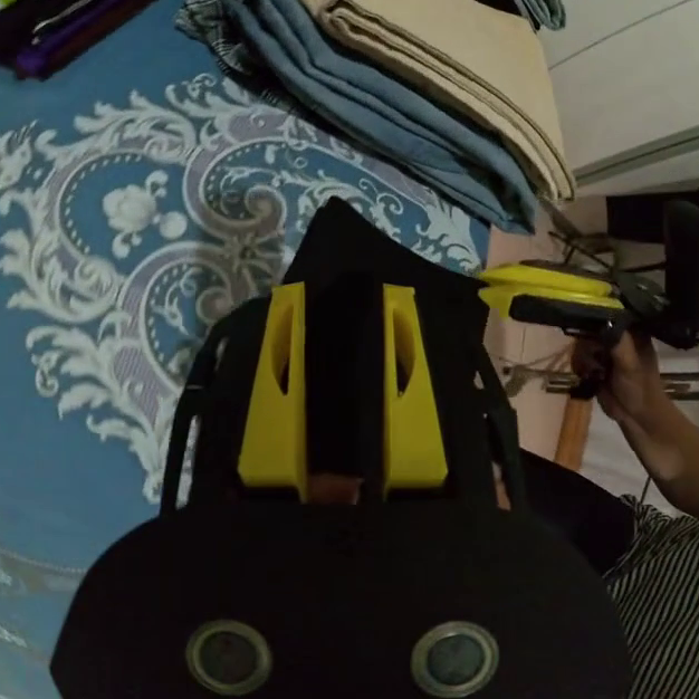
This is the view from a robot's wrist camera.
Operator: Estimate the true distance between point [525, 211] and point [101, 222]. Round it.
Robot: 18 in
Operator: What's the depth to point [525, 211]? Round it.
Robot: 13 in
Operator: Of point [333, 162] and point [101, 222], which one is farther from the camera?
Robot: Point [333, 162]
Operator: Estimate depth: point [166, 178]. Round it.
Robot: 8 in
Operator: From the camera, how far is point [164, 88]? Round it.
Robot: 8 in
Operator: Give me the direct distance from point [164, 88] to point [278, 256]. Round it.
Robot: 8 in
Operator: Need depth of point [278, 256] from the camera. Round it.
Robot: 11 in
